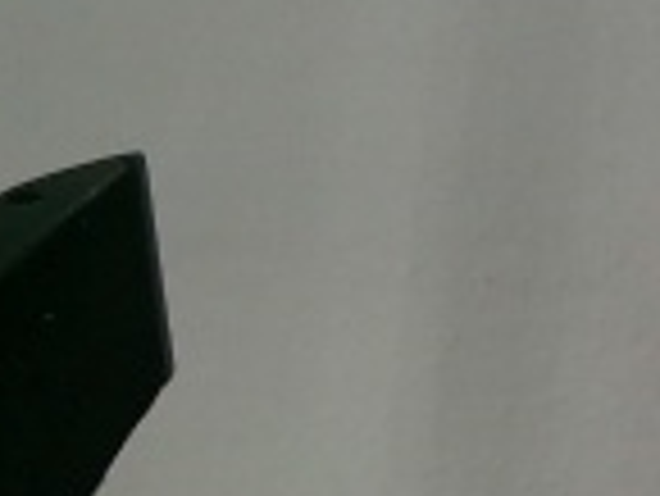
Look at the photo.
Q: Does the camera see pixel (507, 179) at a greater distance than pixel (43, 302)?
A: Yes
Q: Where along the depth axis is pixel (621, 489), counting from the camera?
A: 202 millimeters or so.
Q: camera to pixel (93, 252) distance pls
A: Depth: 88 millimeters.
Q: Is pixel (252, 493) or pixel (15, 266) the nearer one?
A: The nearer one is pixel (15, 266).
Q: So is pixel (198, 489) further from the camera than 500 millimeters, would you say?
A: No
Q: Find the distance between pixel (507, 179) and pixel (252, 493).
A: They're about 82 millimeters apart.
